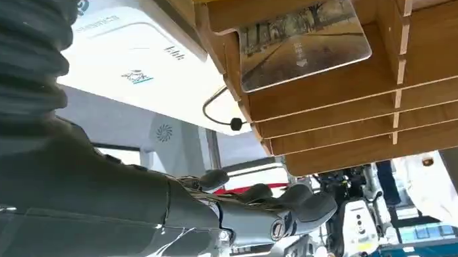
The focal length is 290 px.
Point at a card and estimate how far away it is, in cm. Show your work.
Pixel: (300, 41)
Endpoints: (240, 61), (360, 24)
Apparent size = √((360 - 240)² + (61 - 24)²) = 126 px
True size ≈ 5.6 cm
Distance = focal length · true size / apparent size = 290 · 5.6 / 126 = 12.9 cm
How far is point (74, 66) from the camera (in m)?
0.233
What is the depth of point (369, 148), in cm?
25.7
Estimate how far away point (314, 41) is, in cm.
12.7
